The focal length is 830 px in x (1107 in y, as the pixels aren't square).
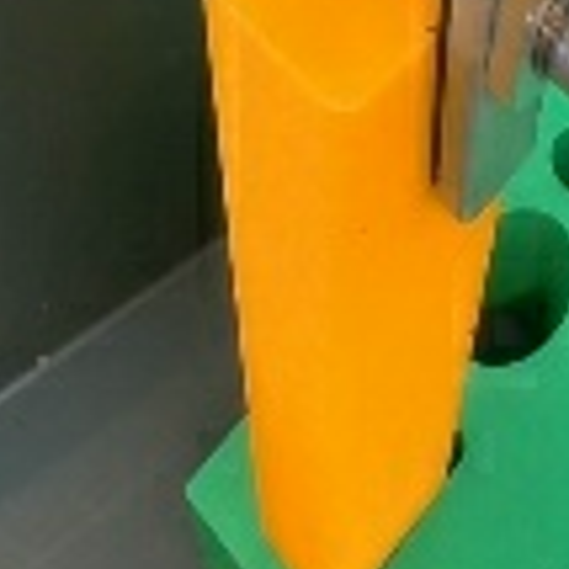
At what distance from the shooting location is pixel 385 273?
0.462ft

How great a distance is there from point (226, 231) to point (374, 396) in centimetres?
19.2

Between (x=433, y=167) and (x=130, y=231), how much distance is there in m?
0.209

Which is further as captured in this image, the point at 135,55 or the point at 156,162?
the point at 156,162

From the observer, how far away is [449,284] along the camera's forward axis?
0.529ft

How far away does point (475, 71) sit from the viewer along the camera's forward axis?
0.364 ft

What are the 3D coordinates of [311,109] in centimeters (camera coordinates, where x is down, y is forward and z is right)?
(-1.8, 11.3, 0.4)

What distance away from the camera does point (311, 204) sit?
0.125m

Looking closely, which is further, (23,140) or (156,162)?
(156,162)

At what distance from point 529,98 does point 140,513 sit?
21.6 centimetres

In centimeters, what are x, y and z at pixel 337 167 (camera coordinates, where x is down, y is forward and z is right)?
(-1.2, 11.6, 0.8)

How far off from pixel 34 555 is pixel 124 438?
43 millimetres

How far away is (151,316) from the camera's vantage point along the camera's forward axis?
335mm

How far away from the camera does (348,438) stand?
0.169 meters

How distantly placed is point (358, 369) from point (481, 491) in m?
0.109

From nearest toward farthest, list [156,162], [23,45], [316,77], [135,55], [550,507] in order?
[316,77], [550,507], [23,45], [135,55], [156,162]

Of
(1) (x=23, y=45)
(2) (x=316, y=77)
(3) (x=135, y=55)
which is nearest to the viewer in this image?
(2) (x=316, y=77)

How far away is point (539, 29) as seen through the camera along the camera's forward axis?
0.360ft

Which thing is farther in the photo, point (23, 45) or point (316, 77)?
point (23, 45)

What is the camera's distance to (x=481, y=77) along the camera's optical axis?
0.111 metres

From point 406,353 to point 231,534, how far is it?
0.099 meters

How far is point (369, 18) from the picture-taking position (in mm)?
115

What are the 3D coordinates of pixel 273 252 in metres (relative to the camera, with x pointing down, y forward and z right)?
(-0.004, 0.143, -0.002)
